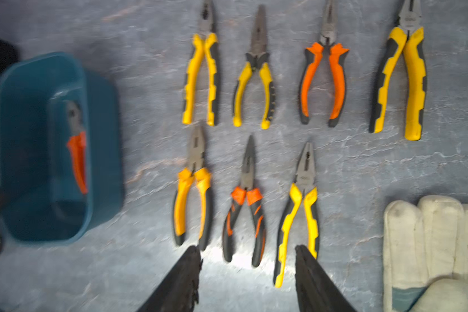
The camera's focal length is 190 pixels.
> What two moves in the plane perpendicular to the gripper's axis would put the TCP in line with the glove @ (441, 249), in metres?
0.217 to the right, 0.098 down
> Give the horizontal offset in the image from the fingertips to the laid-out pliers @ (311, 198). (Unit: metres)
0.081 to the right
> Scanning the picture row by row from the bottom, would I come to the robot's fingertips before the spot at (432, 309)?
no
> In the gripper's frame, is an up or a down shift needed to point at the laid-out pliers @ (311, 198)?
down
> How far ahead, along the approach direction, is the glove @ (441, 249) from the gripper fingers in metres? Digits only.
0.080
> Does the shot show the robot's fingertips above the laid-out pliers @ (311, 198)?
no
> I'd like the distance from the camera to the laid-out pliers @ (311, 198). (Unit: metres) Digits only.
0.236
